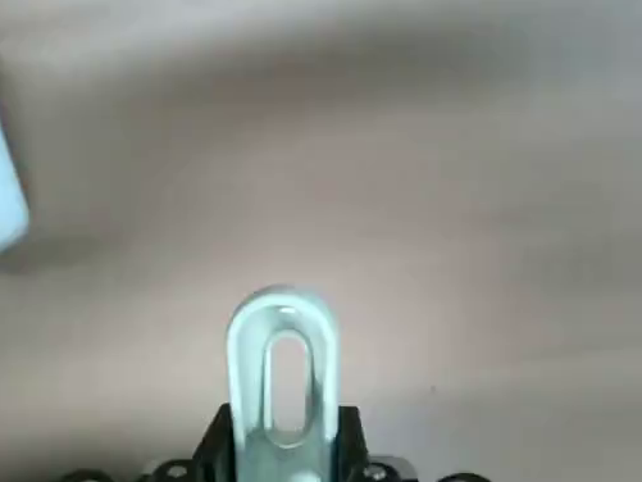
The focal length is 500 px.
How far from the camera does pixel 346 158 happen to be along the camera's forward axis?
0.353 metres

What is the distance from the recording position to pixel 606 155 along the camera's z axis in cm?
33.8

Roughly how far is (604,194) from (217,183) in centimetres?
27.4

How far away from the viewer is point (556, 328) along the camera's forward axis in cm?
38.9

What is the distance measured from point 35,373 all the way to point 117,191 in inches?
8.06

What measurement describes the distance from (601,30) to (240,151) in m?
0.243

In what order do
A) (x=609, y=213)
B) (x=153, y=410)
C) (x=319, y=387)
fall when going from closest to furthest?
(x=319, y=387)
(x=609, y=213)
(x=153, y=410)

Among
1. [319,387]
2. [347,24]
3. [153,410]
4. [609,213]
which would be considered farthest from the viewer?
[153,410]

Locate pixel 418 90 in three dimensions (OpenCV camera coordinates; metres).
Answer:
(0.064, -0.099, 0.333)

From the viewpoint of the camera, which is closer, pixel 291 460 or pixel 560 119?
pixel 291 460

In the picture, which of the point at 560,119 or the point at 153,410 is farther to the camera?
the point at 153,410

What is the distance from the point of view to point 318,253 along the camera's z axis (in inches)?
14.99

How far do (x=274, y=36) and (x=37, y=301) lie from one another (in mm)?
293

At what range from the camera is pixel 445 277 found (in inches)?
14.99

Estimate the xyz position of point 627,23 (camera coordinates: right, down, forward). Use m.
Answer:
(0.186, -0.132, 0.309)

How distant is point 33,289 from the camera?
1.351 ft

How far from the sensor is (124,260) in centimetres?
39.5

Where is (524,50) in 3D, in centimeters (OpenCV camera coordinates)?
(12.8, -12.0, 31.9)

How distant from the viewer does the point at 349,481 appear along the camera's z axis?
102mm

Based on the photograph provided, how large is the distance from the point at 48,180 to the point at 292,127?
191 millimetres

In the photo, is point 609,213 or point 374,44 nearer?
point 374,44

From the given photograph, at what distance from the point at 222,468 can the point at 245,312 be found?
0.127ft

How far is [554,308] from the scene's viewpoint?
15.08 inches
